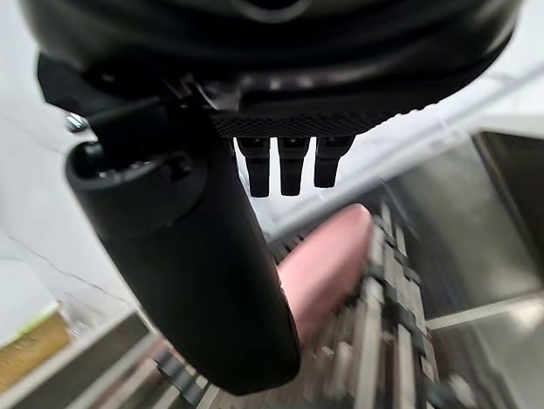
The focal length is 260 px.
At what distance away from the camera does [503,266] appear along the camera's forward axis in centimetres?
26.2

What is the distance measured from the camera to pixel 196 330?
0.217 feet

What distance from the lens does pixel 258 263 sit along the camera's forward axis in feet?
0.215

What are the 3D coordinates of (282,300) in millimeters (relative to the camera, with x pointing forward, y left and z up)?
(77, -3, -28)

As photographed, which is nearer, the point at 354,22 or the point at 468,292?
the point at 354,22

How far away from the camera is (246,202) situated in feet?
0.208

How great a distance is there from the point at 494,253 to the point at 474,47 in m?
0.300

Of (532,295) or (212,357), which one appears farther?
(532,295)

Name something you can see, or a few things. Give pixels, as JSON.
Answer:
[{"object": "plate", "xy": [329, 258]}]

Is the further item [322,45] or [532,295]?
[532,295]

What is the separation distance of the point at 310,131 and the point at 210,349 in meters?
0.063

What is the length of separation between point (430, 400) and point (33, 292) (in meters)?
1.315

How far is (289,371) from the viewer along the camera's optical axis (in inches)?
3.25

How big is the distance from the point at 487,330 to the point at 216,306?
0.343 metres

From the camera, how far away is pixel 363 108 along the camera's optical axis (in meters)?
0.057

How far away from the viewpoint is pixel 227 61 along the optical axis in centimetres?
4.5

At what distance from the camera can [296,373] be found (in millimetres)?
88

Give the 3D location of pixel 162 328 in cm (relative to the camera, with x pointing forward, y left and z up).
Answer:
(6.5, 2.7, -3.0)
